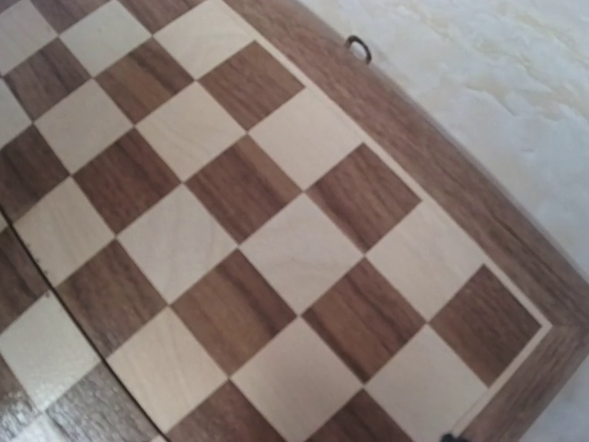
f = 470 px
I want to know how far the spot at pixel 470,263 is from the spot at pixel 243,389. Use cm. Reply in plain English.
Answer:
From the spot at pixel 470,263 to the spot at pixel 243,389 it is 8.8 centimeters.
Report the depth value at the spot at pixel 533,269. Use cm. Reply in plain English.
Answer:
In camera coordinates, the spot at pixel 533,269 has a depth of 15.7 centimeters.
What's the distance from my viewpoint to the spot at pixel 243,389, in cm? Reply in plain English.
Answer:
The depth at the spot at pixel 243,389 is 14.3 centimeters.
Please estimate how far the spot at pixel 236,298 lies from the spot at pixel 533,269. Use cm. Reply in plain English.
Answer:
The spot at pixel 533,269 lies at a distance from the spot at pixel 236,298 of about 10.5 centimeters.
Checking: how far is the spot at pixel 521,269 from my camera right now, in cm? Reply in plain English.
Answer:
The spot at pixel 521,269 has a depth from the camera of 15.7 centimeters.
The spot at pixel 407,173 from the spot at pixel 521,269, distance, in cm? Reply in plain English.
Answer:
As the crow flies, the spot at pixel 407,173 to the spot at pixel 521,269 is 5.4 centimeters.
